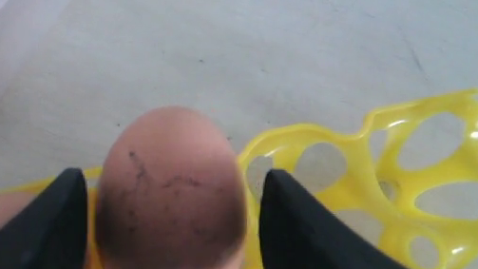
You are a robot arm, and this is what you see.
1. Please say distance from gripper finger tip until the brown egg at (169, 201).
~0.022 metres.
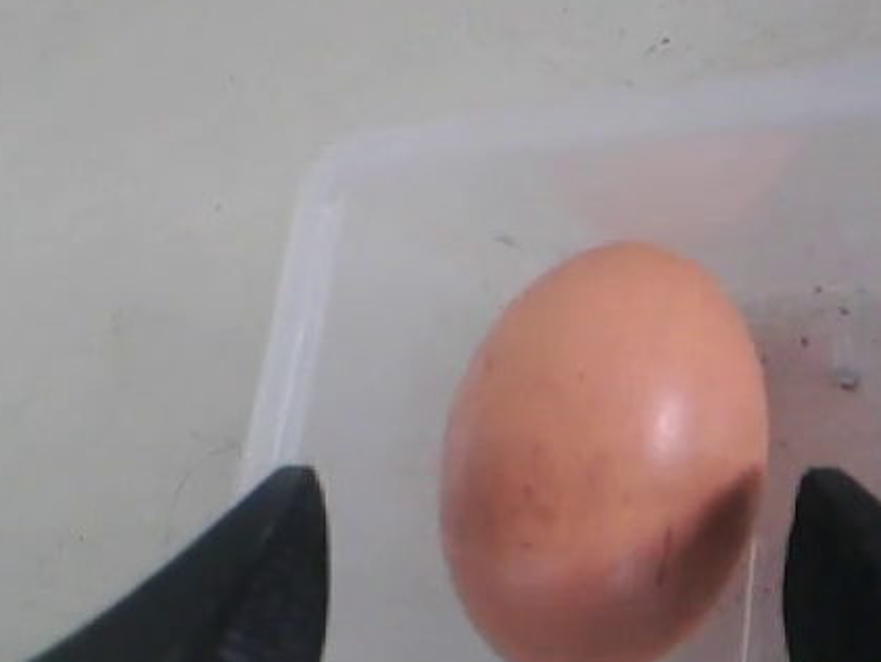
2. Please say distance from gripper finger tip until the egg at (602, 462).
~0.010 metres.
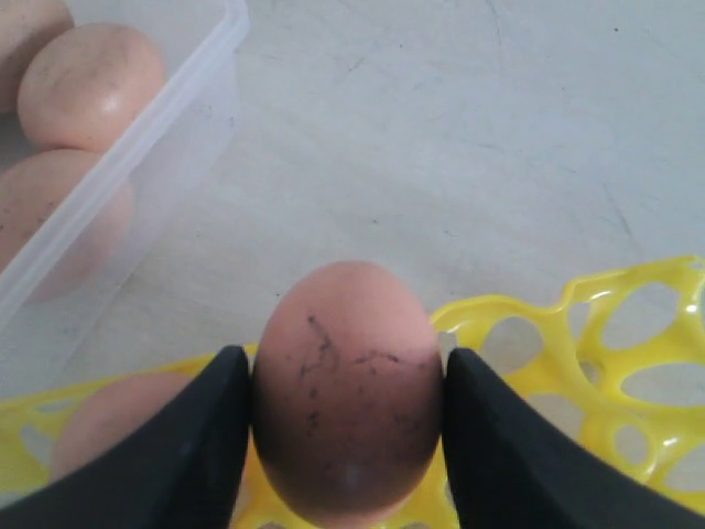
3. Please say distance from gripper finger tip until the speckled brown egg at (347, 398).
~0.022 metres.
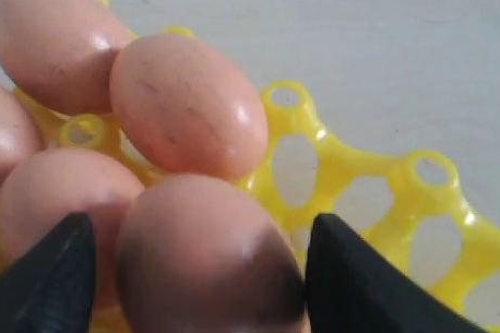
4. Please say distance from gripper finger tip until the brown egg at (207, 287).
~0.014 metres.
